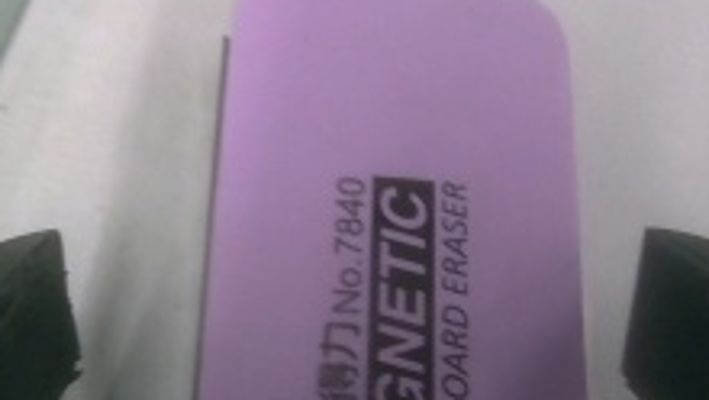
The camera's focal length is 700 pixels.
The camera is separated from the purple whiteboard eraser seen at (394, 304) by 0.092 meters.
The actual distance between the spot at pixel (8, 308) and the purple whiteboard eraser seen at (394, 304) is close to 0.047 meters.
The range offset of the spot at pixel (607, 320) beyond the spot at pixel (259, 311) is 0.042 meters.
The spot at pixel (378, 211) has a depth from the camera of 0.095 meters.
